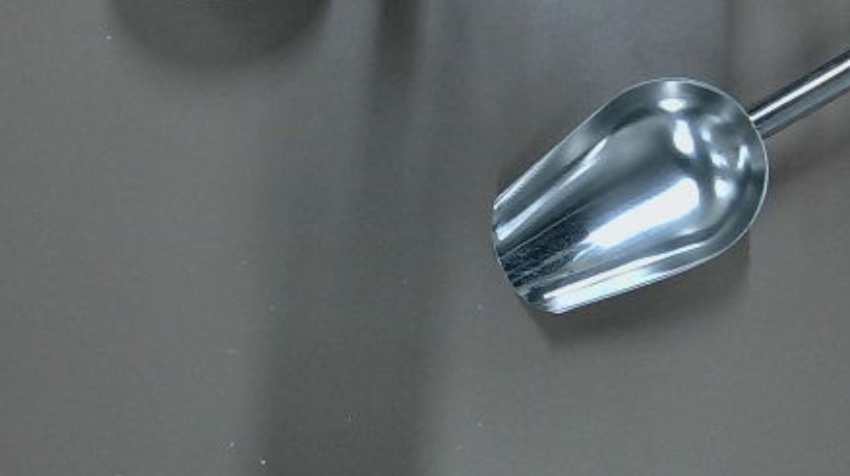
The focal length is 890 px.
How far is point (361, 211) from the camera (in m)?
0.500
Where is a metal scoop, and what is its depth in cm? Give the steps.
Pixel: (659, 182)
Endpoints: (684, 80), (744, 231)
Span in the image = √((744 - 684)² + (231 - 80)²) = 162 px
Actual span ≈ 8.3 cm
Distance = focal length · actual span / span in the image = 890 · 8.3 / 162 = 45.6 cm
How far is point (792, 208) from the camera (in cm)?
48.6
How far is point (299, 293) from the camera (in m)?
0.495
